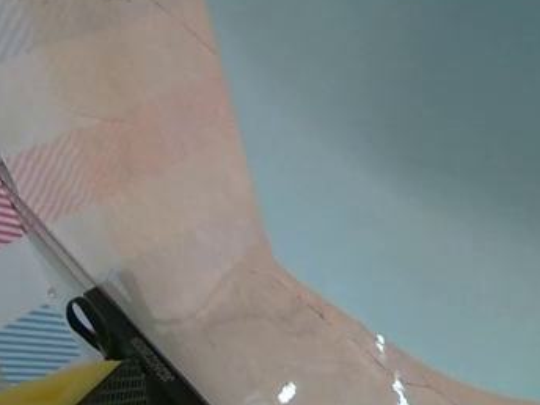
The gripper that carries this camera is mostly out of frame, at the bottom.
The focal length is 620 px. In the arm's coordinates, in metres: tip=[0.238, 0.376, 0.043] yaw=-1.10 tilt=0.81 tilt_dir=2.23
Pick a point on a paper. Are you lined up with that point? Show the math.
Paper: pixel (404, 62)
Going straight down, the gripper lands at: (498, 285)
Error right in the picture ~ -0.023 m
Error up in the picture ~ 0.036 m
Picture right, in the arm's axes = (cos(yaw), sin(yaw)) = (cos(-1.10), sin(-1.10)) = (0.454, -0.891)
Picture up, in the arm's axes = (-sin(yaw), cos(yaw)) = (0.891, 0.454)
Move = error right * picture right + error up * picture up = -0.023 * (0.454, -0.891) + 0.036 * (0.891, 0.454) = (0.022, 0.037) m
Goal = tip + move = (0.238, 0.376) + (0.022, 0.037) = (0.260, 0.413) m
Distance to move = sqrt(0.022**2 + 0.037**2) = 0.043 m
Lined up (within 0.02 m)? 0.043 >= 0.02, so no
